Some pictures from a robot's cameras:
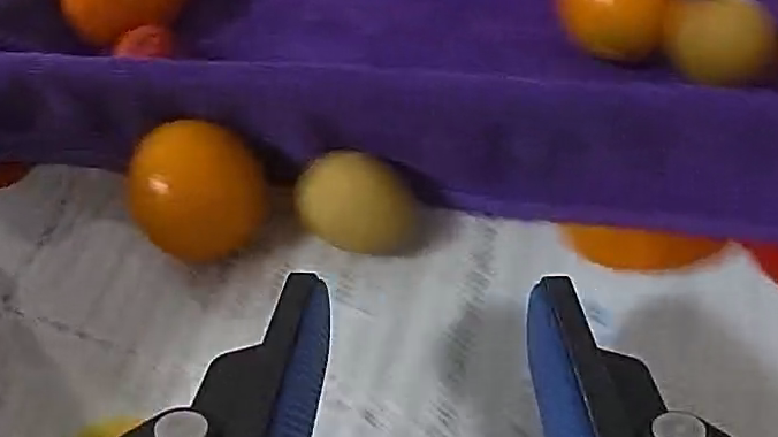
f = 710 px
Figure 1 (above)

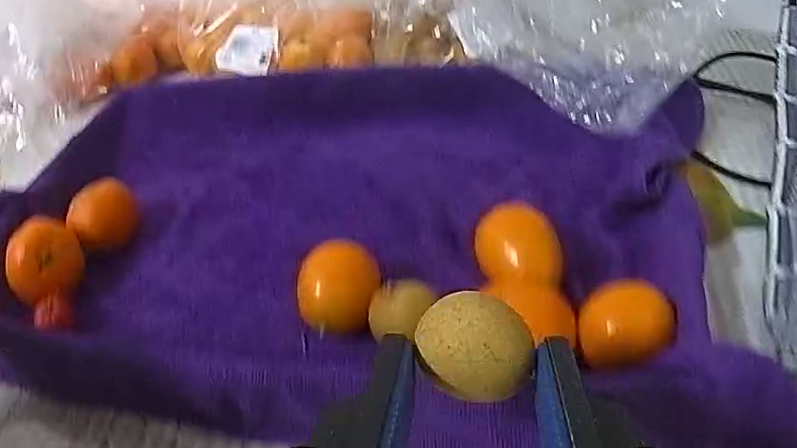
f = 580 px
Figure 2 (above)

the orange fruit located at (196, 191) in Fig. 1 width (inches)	1.5
